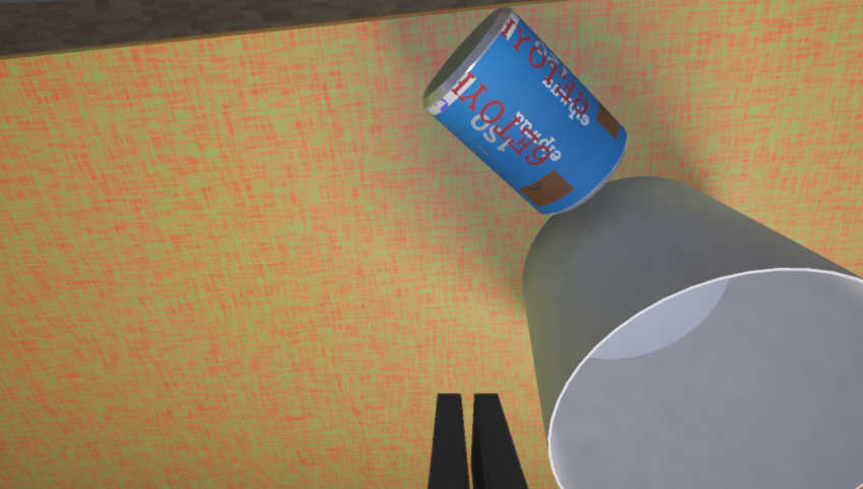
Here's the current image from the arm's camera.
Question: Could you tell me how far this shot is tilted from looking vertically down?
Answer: 27 deg

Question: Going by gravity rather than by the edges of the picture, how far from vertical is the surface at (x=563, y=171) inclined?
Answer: 82 deg

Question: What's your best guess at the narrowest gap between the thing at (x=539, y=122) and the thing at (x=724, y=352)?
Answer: 0.021 metres

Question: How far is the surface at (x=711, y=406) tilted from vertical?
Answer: 5 deg

